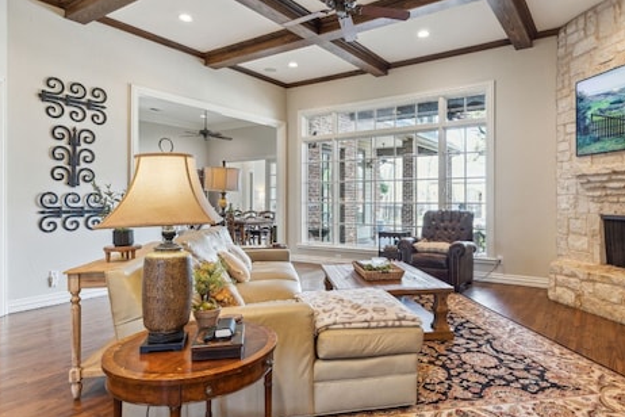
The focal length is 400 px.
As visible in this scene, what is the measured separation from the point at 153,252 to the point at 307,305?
0.94 meters

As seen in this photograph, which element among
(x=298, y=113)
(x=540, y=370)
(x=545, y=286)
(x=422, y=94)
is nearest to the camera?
(x=540, y=370)

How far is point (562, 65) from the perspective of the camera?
464 cm

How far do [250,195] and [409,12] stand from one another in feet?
25.0

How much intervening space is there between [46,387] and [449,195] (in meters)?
5.14

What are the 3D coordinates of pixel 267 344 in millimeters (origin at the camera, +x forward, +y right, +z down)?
(1620, -173, 541)

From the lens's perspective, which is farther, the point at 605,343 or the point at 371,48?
the point at 371,48

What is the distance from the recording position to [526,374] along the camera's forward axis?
251cm

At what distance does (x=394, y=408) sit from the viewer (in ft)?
7.18

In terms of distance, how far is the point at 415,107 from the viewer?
6289mm

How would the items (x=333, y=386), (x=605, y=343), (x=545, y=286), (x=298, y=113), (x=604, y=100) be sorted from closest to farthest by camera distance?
(x=333, y=386)
(x=605, y=343)
(x=604, y=100)
(x=545, y=286)
(x=298, y=113)

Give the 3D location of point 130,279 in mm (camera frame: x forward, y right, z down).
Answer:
(2035, -871, 343)

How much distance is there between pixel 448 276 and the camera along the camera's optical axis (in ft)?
15.6

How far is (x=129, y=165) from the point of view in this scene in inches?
208

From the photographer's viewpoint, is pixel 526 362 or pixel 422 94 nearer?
pixel 526 362

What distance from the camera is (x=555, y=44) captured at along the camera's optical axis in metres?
4.78

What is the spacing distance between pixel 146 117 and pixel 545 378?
9136 millimetres

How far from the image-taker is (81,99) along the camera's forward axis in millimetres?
4885

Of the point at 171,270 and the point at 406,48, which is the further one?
the point at 406,48

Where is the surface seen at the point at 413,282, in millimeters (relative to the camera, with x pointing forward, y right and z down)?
(3393, 885, 640)

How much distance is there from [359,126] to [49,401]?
572 cm

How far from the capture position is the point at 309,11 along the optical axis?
4.60 metres

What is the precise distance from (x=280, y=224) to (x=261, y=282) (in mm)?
4361
